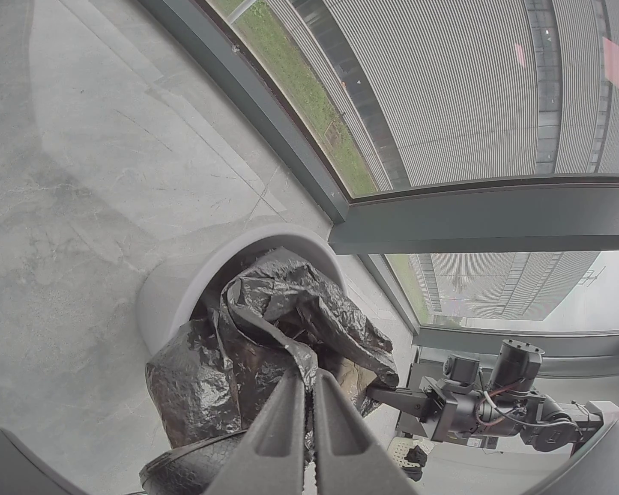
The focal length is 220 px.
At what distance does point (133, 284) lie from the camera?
27.0 cm

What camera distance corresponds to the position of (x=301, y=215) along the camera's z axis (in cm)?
58.7

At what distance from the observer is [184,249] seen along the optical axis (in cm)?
34.0

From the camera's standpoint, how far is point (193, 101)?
1.103 ft

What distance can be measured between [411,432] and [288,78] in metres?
2.338

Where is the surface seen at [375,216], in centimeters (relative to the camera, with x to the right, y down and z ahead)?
(17.9, -8.5, 59.0)

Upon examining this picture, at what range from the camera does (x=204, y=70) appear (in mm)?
338

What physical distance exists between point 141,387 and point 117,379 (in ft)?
0.136

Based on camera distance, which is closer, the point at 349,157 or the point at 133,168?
the point at 133,168

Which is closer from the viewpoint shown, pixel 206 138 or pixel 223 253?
pixel 223 253

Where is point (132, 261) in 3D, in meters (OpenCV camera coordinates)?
(-0.261, 0.019, 0.271)

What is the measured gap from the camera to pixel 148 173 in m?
0.289

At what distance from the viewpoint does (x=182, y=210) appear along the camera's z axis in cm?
33.8

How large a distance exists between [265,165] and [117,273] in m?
0.367

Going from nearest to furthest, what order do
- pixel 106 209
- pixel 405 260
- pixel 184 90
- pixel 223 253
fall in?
pixel 223 253, pixel 106 209, pixel 184 90, pixel 405 260

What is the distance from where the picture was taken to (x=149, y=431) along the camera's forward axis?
0.245 m

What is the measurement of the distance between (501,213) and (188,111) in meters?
0.666

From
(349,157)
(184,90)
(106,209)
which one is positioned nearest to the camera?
(106,209)

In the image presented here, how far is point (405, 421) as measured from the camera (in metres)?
1.476

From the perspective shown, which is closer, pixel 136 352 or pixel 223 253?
pixel 223 253

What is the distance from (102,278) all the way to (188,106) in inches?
12.62

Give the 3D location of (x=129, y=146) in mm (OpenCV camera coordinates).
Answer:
(-273, -156, 260)

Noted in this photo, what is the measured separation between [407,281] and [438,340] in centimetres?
101.7
